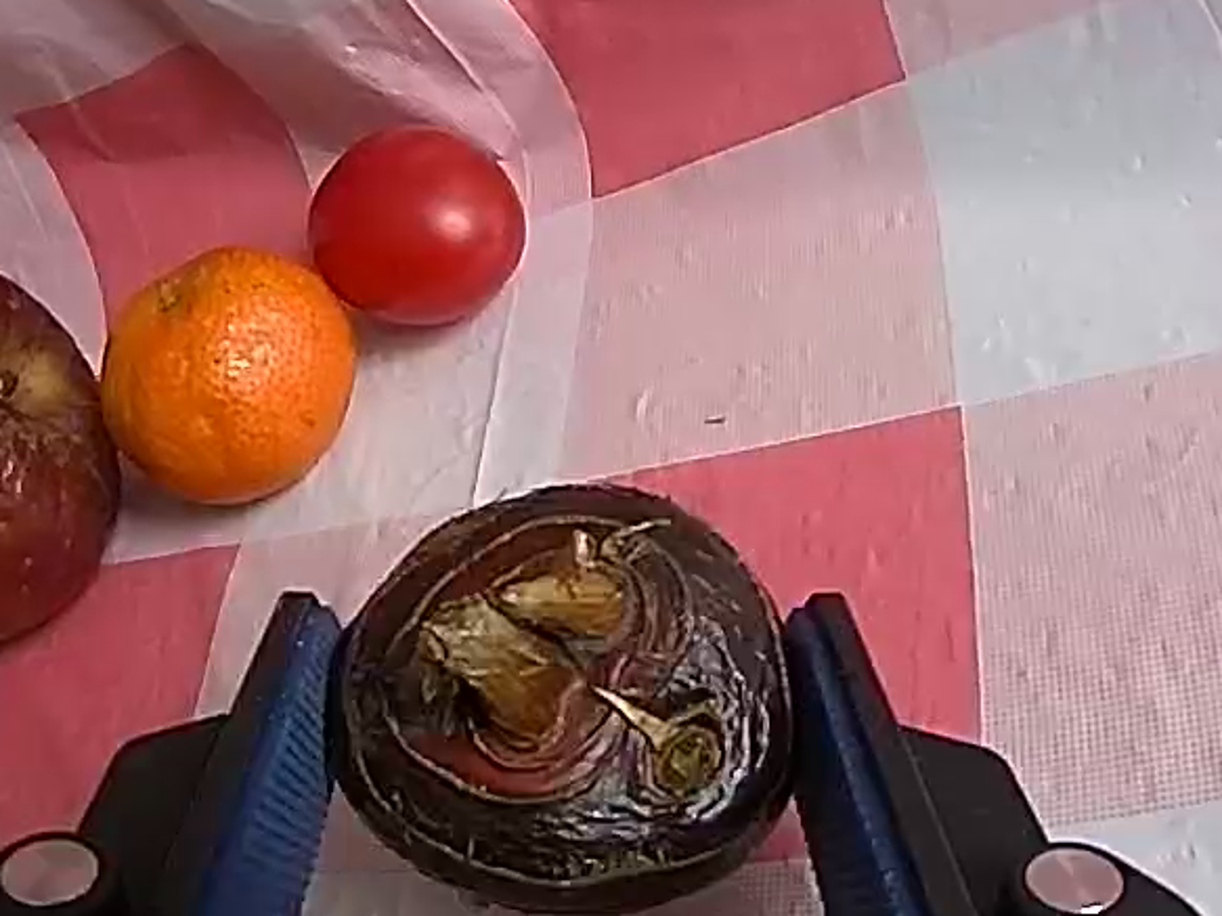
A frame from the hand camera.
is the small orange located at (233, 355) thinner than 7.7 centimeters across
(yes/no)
yes
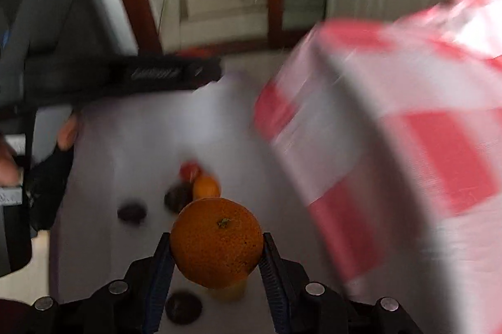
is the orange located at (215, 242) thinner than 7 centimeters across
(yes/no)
yes
